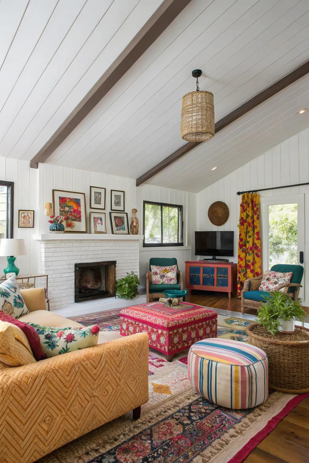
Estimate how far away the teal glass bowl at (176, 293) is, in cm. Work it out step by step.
Endpoints: (163, 293), (187, 293)
Actual size: about 30.2 cm
Size in the image = 187 - 163 = 24 px
Focal length: about 290 px
Depth = focal length * actual size / size in the image = 290 * 30.2 / 24 = 364.9 cm
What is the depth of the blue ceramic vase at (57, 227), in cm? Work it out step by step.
Endpoints: (49, 227), (64, 227)
Actual size: about 23.3 cm
Size in the image = 64 - 49 = 15 px
Depth = focal length * actual size / size in the image = 290 * 23.3 / 15 = 450.5 cm
